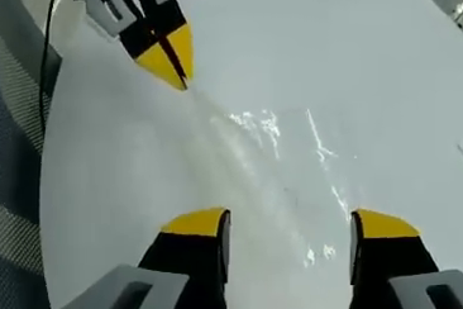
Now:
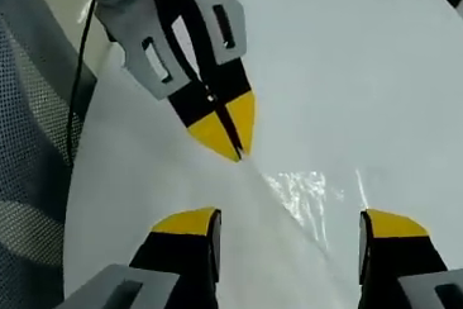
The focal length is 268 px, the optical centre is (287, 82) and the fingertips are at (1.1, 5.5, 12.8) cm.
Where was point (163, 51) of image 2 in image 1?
out of view
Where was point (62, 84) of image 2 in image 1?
[32, 65]
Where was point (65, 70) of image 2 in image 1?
[34, 53]
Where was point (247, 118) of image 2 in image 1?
[186, 48]
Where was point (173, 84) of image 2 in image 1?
[123, 22]
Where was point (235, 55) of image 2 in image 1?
out of view
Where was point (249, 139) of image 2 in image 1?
[190, 67]
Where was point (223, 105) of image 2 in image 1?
[164, 37]
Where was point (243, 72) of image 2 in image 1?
[179, 9]
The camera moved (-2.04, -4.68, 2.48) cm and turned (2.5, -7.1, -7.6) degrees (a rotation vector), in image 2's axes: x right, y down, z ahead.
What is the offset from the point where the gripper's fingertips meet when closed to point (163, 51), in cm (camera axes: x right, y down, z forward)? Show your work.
Same point in image 1: out of view, so can't triangulate
Depth by eye ≈ 14.0 cm
Right of the camera ≈ -7.0 cm
Down from the camera ≈ -1.8 cm
From the fingertips = (right, down, depth) − fingertips = (-7.0, -1.8, 14.0) − (1.1, 5.5, 12.8) = (-8.1, -7.3, 1.2) cm
Would closing now pinch that exact spot? no
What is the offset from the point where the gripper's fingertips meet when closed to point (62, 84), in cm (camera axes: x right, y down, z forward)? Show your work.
Same point in image 1: (32, 65)
Lens distortion: too large to triangulate
Depth by eye ≈ 19.5 cm
Right of the camera ≈ -22.1 cm
Down from the camera ≈ 0.1 cm
From the fingertips = (right, down, depth) − fingertips = (-22.1, 0.1, 19.5) − (1.1, 5.5, 12.8) = (-23.2, -5.4, 6.7) cm
Would closing now pinch that exact spot? no
